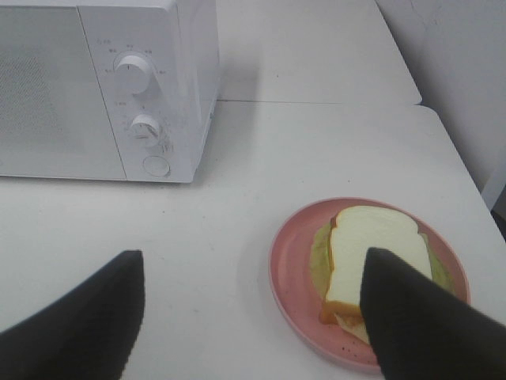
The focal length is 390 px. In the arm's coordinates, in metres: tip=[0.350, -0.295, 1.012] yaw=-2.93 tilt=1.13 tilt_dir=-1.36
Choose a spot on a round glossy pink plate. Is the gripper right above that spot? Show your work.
Round glossy pink plate: pixel (288, 270)
Where the gripper would land: below the image
Gap right in the image: about 0.047 m
Gap up in the image: about 0.171 m
Image right, in the arm's axes = (cos(yaw), sin(yaw)) = (cos(-2.93), sin(-2.93)) = (-0.978, -0.210)
Image up, in the arm's axes = (-sin(yaw), cos(yaw)) = (0.210, -0.978)
Move = gap right * image right + gap up * image up = 0.047 * (-0.978, -0.210) + 0.171 * (0.210, -0.978) = (-0.010, -0.177) m
Goal = tip + move = (0.350, -0.295) + (-0.010, -0.177) = (0.340, -0.472) m
Distance to move = sqrt((-0.010)^2 + (-0.177)^2) = 0.177 m
Lined up (within 0.02 m)? 0.177 >= 0.02, so no
